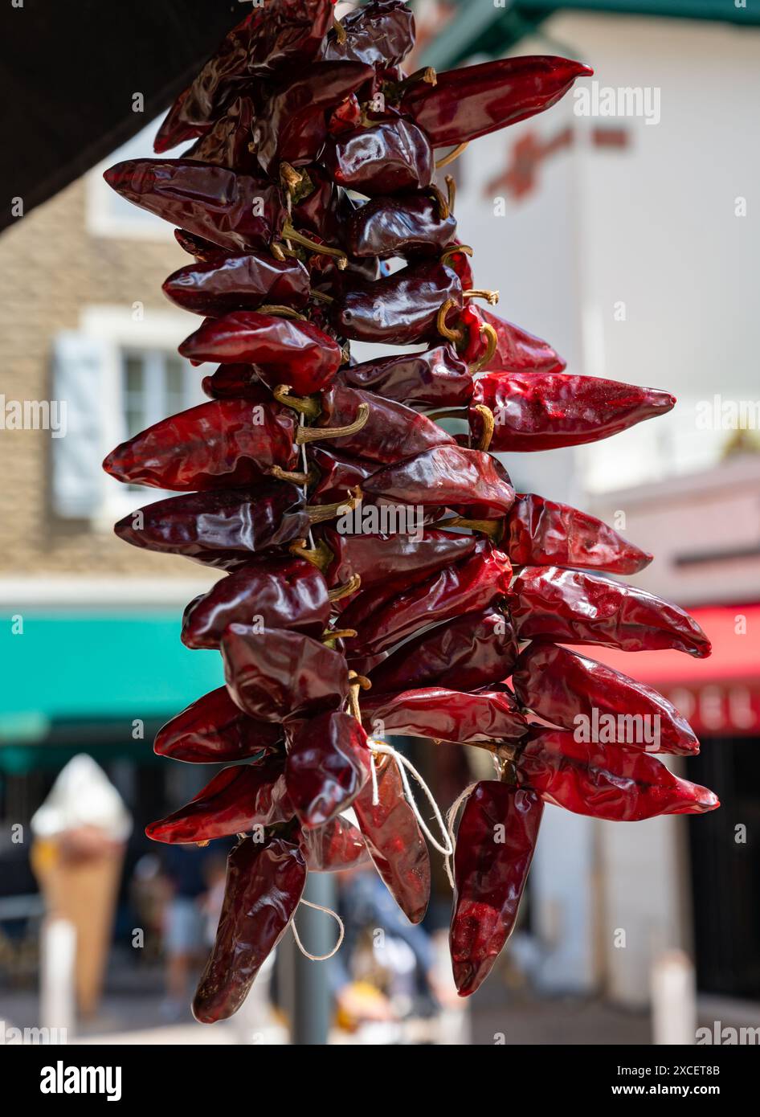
In this image, the depth of the loop of twine seen at 339,936 is roughly 40.8 in.
The Euclidean distance from the loop of twine seen at 339,936 to the white twine string seen at 410,799 measures 4.6 in.
From the lens, the white twine string seen at 410,799 is about 38.3 in away.
The estimated depth of the dark maroon chili pepper seen at 490,876 from the camera is 38.3 in.
